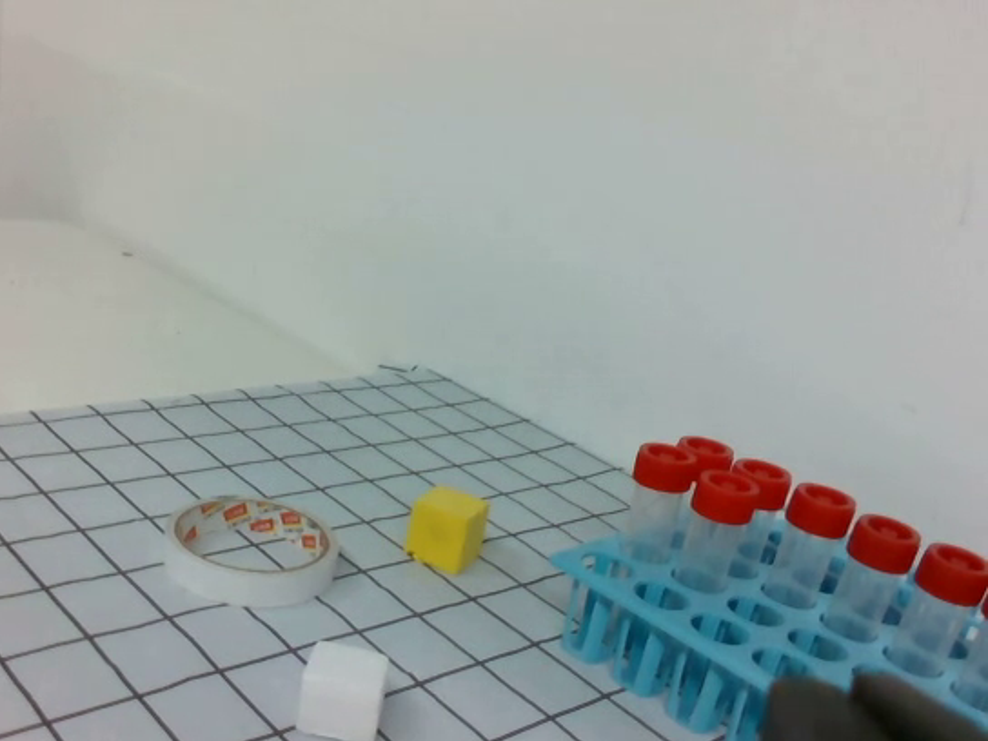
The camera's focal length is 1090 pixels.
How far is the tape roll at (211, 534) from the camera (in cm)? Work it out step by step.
True size ≈ 8.8 cm
Edges: (166, 545), (336, 558)
Size in the image = √((336 − 166)² + (558 − 545)²) = 170 px
Distance = focal length × true size / size in the image = 1090 × 8.8 / 170 = 56.4 cm
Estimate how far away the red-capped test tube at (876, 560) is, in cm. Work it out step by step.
True size ≈ 5.8 cm
Edges: (844, 634), (895, 519)
Size in the image = √((895 − 844)² + (634 − 519)²) = 126 px
Distance = focal length × true size / size in the image = 1090 × 5.8 / 126 = 50.2 cm
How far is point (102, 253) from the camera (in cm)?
125.2
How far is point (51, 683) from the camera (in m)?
0.465
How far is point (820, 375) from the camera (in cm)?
70.3
